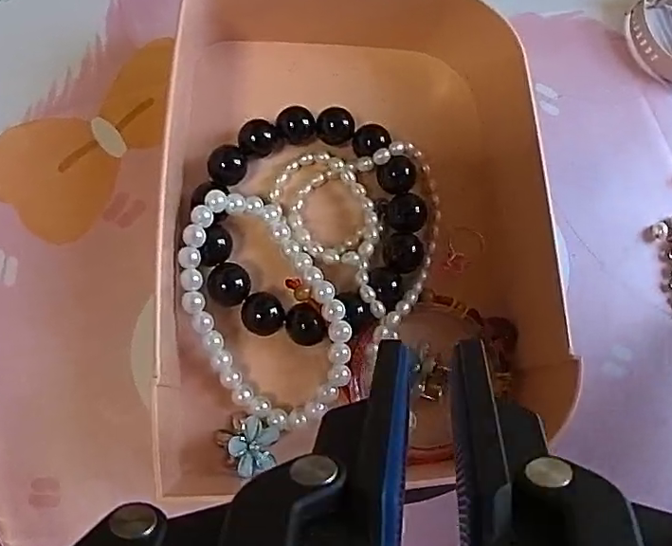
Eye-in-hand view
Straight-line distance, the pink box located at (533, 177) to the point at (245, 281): 0.11 m.
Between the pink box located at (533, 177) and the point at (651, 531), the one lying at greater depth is the pink box located at (533, 177).
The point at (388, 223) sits 0.22 m from the camera.
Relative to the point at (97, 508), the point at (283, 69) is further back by 0.04 m.
